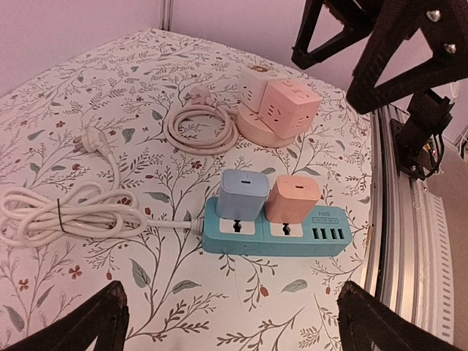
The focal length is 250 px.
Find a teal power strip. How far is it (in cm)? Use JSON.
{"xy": [324, 234], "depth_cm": 24.2}
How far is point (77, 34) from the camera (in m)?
0.473
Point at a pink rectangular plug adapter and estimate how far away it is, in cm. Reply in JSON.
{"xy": [295, 194], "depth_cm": 21.5}
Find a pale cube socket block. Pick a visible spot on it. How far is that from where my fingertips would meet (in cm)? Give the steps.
Where the fingertips would meet: pixel (232, 300), depth ≈ 9.3 cm
Pale cube socket block: pixel (289, 106), depth ≈ 30.3 cm
Ahead = object depth - fingertip depth = 30.3 - 9.3 = 21.0 cm
Right of the fingertips ≈ 7.3 cm
Down from the fingertips ≈ -13.5 cm
Distance = √(ahead² + right² + down²) = √(21.0² + 7.3² + (-13.5)²) = 26.0 cm
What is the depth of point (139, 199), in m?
0.268
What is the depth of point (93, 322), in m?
0.065
